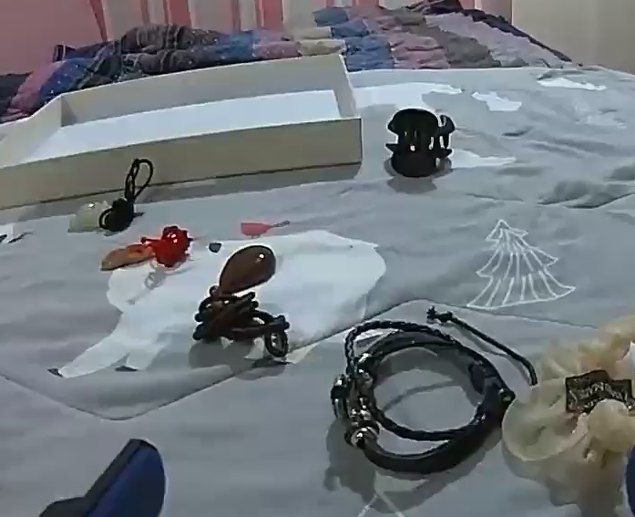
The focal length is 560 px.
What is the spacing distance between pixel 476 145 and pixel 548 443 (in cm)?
28.9

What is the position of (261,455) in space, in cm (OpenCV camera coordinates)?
(-2.0, 6.8, 18.6)

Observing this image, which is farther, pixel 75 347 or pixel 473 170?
pixel 473 170

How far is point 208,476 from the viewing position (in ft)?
0.589

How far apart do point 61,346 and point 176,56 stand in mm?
1811

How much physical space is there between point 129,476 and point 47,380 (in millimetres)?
159

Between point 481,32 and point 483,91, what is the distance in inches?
66.06

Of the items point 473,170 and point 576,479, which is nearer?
point 576,479

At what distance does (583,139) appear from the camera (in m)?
0.403

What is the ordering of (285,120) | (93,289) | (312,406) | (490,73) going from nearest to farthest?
(312,406) → (93,289) → (285,120) → (490,73)

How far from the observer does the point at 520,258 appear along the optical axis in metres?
0.273

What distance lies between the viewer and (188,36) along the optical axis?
192.6 cm

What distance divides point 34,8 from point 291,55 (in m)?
1.522

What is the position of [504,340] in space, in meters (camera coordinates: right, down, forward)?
(0.077, 0.034, 0.223)

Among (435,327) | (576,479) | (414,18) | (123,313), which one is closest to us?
(576,479)

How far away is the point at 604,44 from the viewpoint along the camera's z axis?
90.03 inches

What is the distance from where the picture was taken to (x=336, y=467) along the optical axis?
0.179 metres

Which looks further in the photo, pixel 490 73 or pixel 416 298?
pixel 490 73

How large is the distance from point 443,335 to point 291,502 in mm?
93

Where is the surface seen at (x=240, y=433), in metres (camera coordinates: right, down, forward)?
(-0.029, 0.063, 0.196)

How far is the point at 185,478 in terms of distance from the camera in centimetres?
17.9

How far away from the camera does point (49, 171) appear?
389mm

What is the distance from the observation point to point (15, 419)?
0.207 metres
